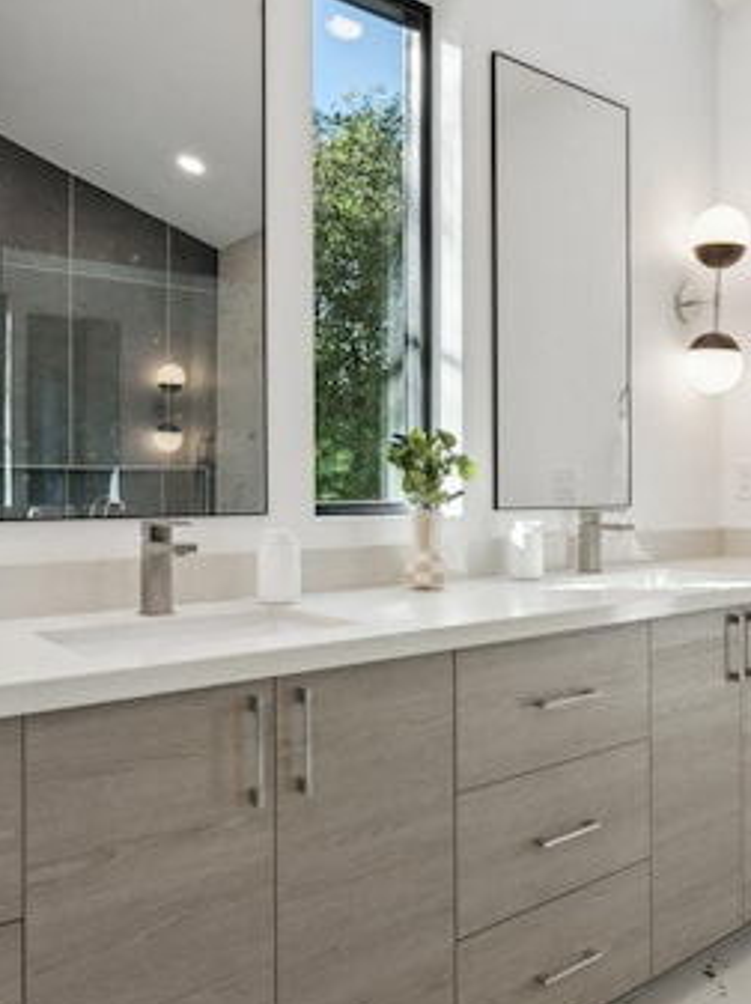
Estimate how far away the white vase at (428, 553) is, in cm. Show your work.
Opposite edges: (426, 506), (425, 591)
Real span ~ 18.6 cm
Span in pixels = sqrt((426 - 425)**2 + (591 - 506)**2) = 85 px
Focal length ~ 910 px
Depth = focal length * real span / span in pixels = 910 * 18.6 / 85 = 199.1 cm
